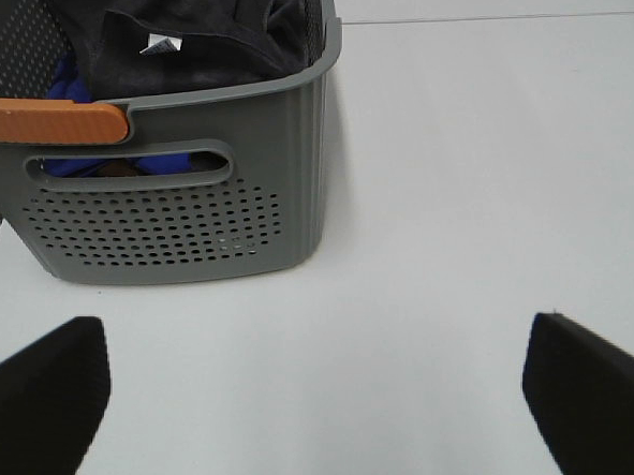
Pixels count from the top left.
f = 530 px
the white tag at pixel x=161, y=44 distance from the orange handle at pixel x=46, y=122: 17.1 centimetres.
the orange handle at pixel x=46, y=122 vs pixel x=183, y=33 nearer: The orange handle at pixel x=46, y=122.
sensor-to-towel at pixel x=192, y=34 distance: 42.8 centimetres.
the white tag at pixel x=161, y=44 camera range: 41.8 centimetres.
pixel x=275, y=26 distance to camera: 52.9 centimetres.
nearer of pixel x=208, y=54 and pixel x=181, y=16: Pixel x=208, y=54.
